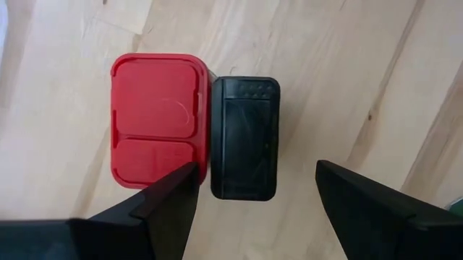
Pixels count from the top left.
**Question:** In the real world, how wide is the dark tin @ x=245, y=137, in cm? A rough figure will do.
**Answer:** 3 centimetres

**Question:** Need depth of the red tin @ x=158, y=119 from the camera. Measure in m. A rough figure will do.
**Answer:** 0.11 metres

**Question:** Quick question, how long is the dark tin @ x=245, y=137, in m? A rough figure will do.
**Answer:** 0.05 metres

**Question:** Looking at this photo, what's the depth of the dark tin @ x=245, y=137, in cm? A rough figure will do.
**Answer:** 10 centimetres

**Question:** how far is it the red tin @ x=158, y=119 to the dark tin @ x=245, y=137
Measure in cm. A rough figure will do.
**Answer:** 4 centimetres

